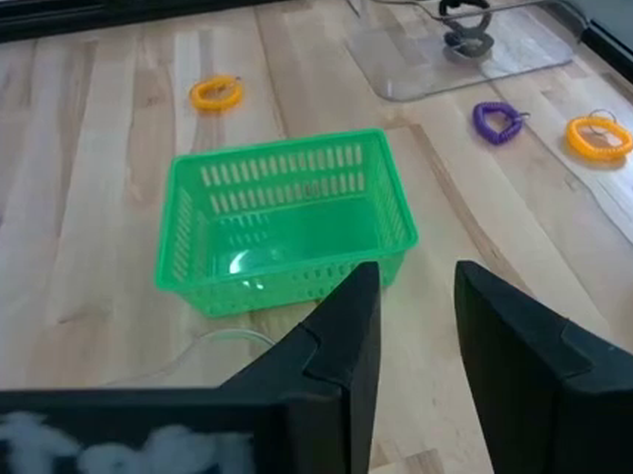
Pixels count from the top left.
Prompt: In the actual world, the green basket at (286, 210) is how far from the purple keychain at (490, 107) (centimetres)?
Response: 21.8

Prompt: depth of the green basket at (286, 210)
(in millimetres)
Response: 374

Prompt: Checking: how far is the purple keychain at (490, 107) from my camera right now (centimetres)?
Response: 45.6

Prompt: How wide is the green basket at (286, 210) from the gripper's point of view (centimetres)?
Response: 15.0

